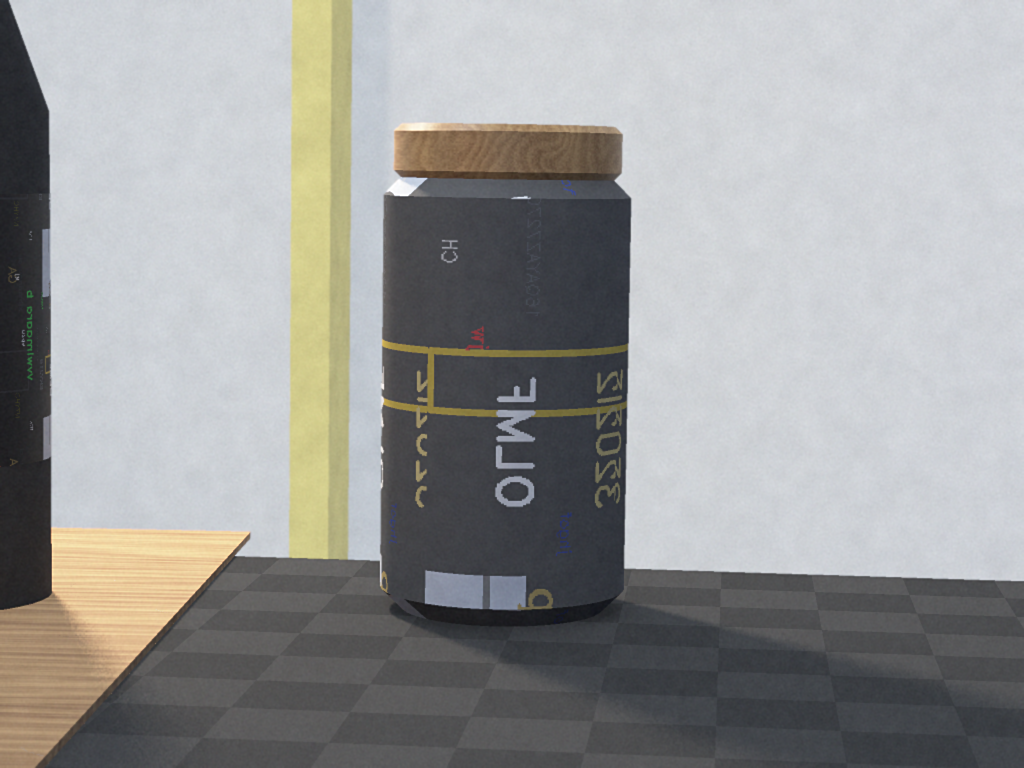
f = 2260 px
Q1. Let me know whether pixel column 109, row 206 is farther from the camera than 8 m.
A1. no

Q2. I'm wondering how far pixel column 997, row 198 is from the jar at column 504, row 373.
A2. 3.11 m

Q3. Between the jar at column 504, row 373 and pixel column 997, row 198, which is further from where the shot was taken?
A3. pixel column 997, row 198

